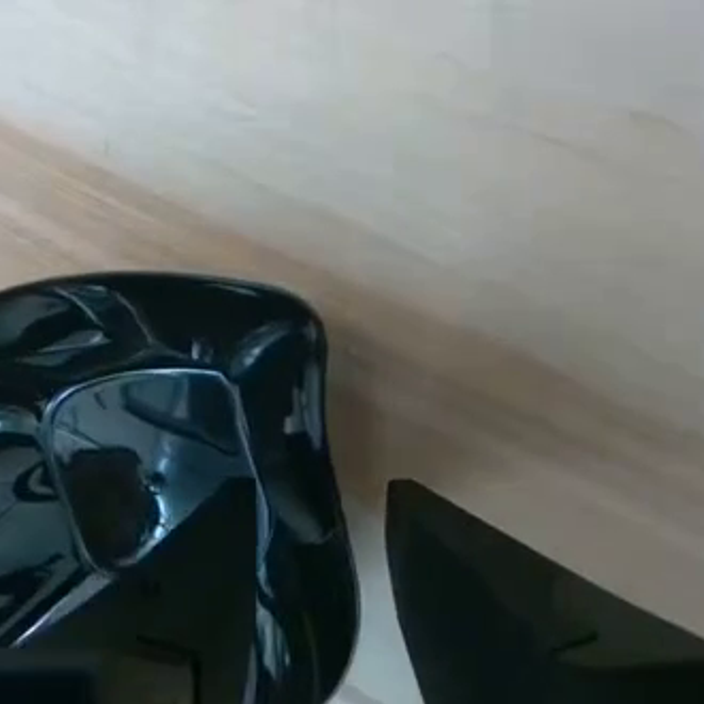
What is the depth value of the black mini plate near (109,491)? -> 11.2 cm
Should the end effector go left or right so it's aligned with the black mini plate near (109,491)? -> Left
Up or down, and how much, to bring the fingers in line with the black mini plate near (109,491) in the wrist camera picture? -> Up by 0.1 cm
